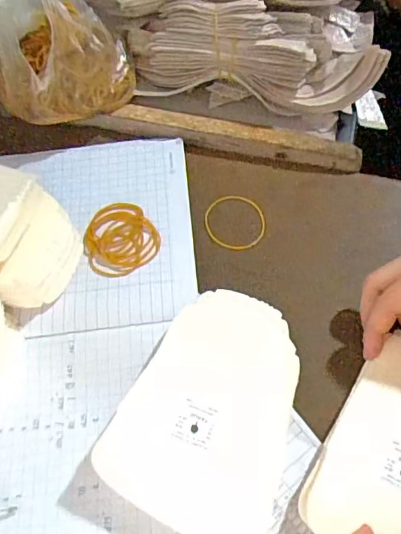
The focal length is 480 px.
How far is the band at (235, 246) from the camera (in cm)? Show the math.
Endpoints: (203, 223), (266, 223)
Real size ≈ 5.2 cm
Size in pixels = 266 - 203 = 63 px
Distance from the camera = focal length * real size / size in pixels = 480 * 5.2 / 63 = 39.6 cm
